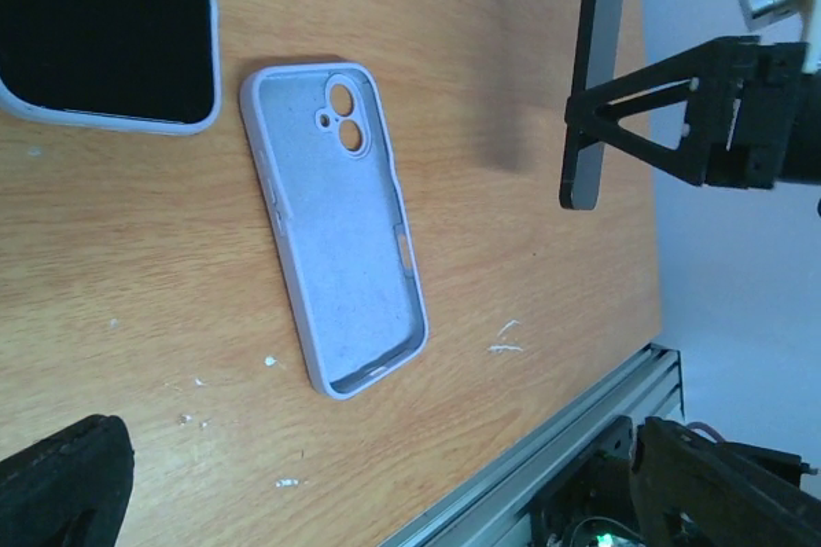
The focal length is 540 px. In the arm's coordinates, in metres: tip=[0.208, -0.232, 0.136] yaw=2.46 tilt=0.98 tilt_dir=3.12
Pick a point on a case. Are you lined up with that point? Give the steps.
Case: pixel (334, 199)
Going straight down, the gripper lands at: (93, 375)
Error right in the picture ≈ 0.104 m
Error up in the picture ≈ 0.074 m
Picture right, in the arm's axes = (cos(yaw), sin(yaw)) = (cos(2.46), sin(2.46)) = (-0.777, 0.630)
Picture up, in the arm's axes = (-sin(yaw), cos(yaw)) = (-0.630, -0.777)
Move = error right · picture right + error up · picture up = 0.104 · (-0.777, 0.630) + 0.074 · (-0.630, -0.777) = (-0.127, 0.008) m
New position = tip + move = (0.208, -0.232) + (-0.127, 0.008) = (0.081, -0.224) m
Length of the move = √((-0.127)² + 0.008²) = 0.127 m
Lined up (within 0.02 m)? 0.127 ≥ 0.02, so no
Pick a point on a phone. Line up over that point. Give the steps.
Phone: pixel (96, 24)
Going straight down, the gripper lands at: (93, 375)
Error right in the picture ≈ -0.009 m
Error up in the picture ≈ 0.115 m
Picture right, in the arm's axes = (cos(yaw), sin(yaw)) = (cos(2.46), sin(2.46)) = (-0.777, 0.630)
Picture up, in the arm's axes = (-sin(yaw), cos(yaw)) = (-0.630, -0.777)
Move = error right · picture right + error up · picture up = -0.009 · (-0.777, 0.630) + 0.115 · (-0.630, -0.777) = (-0.065, -0.095) m
New position = tip + move = (0.208, -0.232) + (-0.065, -0.095) = (0.143, -0.327) m
Length of the move = √((-0.065)² + (-0.095)²) = 0.115 m
Lined up before moving (within 0.02 m)? 0.115 ≥ 0.02, so no
